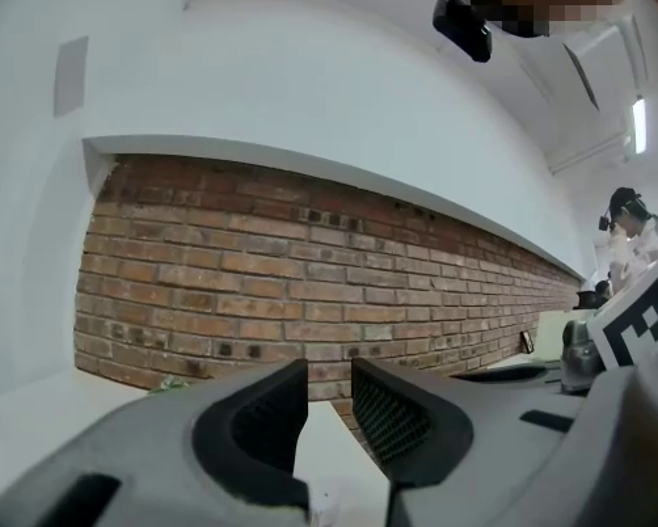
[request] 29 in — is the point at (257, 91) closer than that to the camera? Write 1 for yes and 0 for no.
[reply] 1
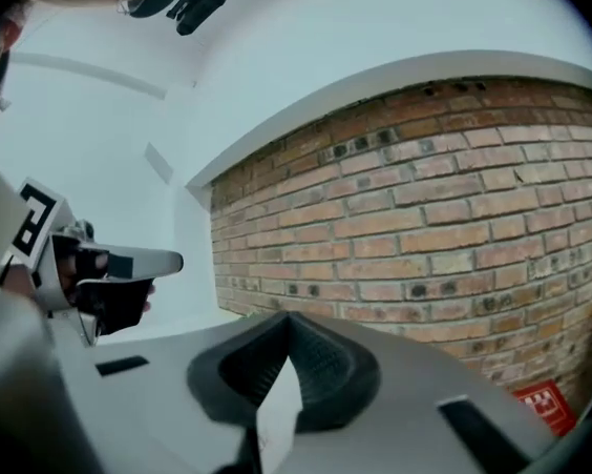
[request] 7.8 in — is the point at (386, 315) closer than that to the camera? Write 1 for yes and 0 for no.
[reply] 0
